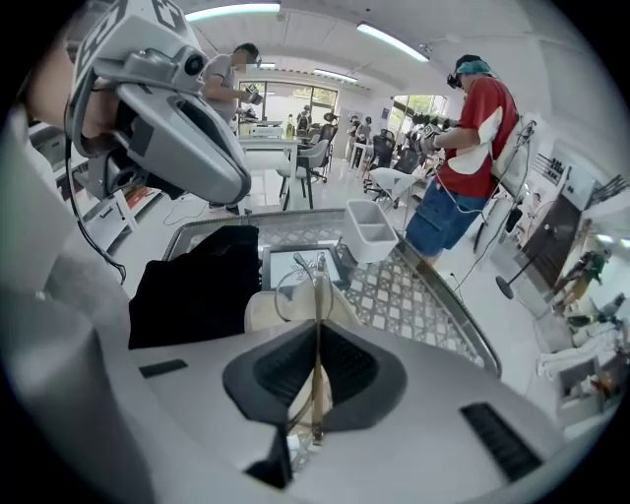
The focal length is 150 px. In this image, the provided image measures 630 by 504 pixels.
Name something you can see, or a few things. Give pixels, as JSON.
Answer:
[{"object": "thin wire glasses", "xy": [318, 294]}, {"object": "beige glasses case", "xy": [263, 309]}]

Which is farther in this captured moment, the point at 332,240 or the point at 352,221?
the point at 332,240

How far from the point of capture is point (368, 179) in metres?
3.005

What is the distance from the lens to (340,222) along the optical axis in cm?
43.5

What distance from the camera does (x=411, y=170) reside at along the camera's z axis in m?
1.987

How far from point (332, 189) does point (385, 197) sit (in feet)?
3.149

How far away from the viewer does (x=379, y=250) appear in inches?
11.52

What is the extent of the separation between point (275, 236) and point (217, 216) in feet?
5.392

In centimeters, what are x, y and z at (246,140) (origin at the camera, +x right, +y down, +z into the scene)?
(-56.5, -81.8, 91.0)

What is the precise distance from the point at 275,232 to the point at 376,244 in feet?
0.795

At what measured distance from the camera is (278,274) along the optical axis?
0.846 ft

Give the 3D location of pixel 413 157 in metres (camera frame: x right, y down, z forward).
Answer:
(1.534, -1.490, 1.968)

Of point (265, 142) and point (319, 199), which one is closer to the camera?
point (265, 142)

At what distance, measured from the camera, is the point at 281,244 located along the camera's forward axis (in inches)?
13.33

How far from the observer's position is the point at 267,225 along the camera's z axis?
0.377 metres

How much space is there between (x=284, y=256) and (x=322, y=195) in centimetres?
208.2

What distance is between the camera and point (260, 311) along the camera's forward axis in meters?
0.159

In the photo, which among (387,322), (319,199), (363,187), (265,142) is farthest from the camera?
(363,187)
